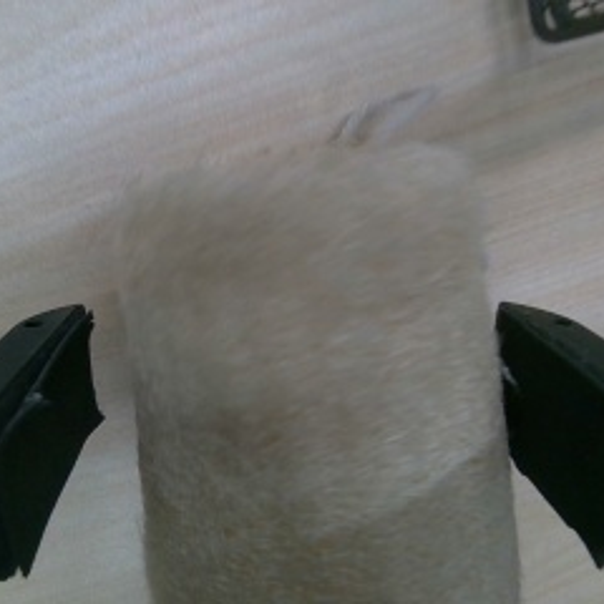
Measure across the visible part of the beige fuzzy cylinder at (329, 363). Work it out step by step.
Actual size: about 4.9 cm
Edge pixels: (135, 383), (493, 348)
Apparent size = sqrt((493 - 135)^2 + (383 - 348)^2) = 360 px
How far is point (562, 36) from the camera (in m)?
0.108
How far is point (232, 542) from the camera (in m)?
0.072
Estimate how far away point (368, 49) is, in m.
0.115
